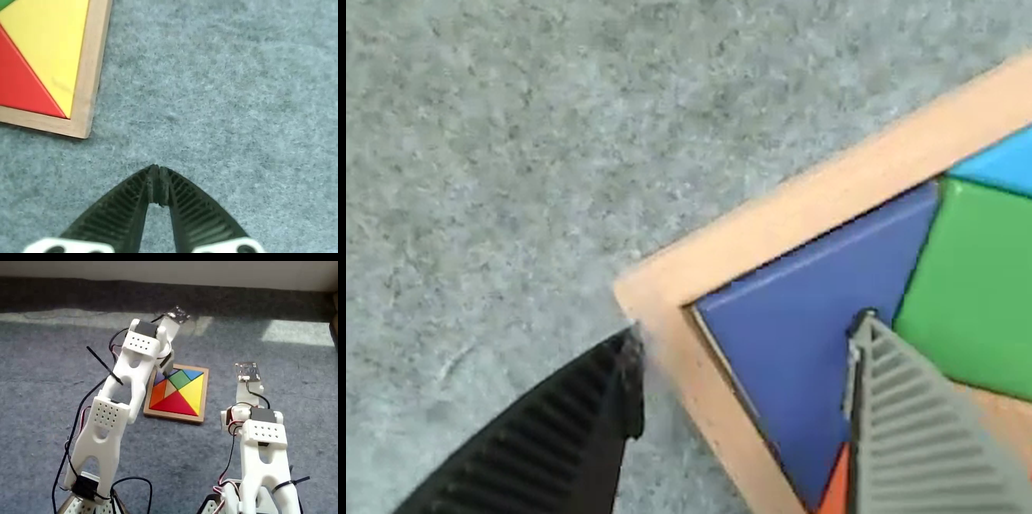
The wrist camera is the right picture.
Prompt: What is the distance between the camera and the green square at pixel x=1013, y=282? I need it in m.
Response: Maybe 0.121 m.

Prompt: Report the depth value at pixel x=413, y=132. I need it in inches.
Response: Roughly 5.2 in.

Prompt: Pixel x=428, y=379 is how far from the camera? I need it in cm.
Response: I'd say 14.5 cm.

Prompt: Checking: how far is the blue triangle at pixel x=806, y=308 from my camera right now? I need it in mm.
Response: Around 127 mm.

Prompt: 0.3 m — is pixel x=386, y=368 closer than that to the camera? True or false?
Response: True

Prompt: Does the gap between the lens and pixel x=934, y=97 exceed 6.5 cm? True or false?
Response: True

